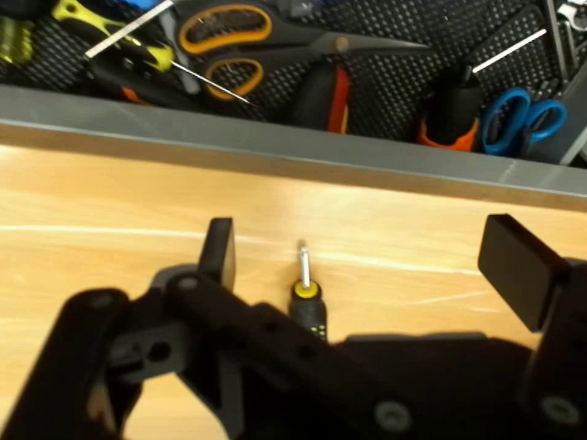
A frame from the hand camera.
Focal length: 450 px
sensor-to-screwdriver at (309, 308) distance ... 35.5 centimeters
sensor-to-spot at (450, 186) distance ... 34.5 centimeters
sensor-to-spot at (532, 213) distance ... 35.0 centimeters
sensor-to-spot at (510, 96) distance ... 41.9 centimeters
sensor-to-spot at (315, 70) distance ... 38.6 centimeters
sensor-to-spot at (535, 51) distance ... 40.6 centimeters
